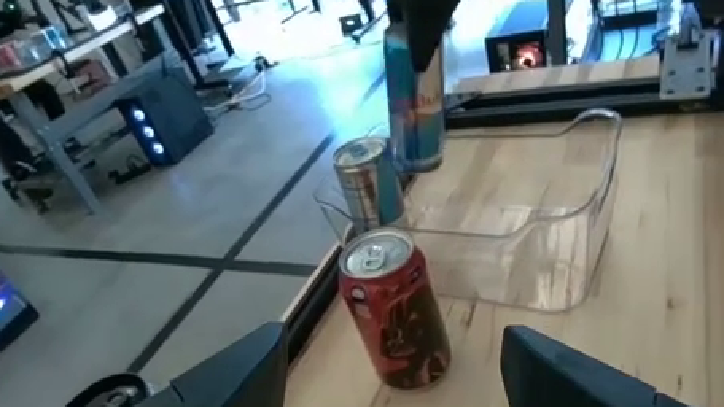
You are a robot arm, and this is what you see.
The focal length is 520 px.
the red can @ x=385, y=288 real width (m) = 0.059
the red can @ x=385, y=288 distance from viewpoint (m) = 0.351
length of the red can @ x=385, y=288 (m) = 0.128
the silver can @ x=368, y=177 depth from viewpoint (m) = 0.457
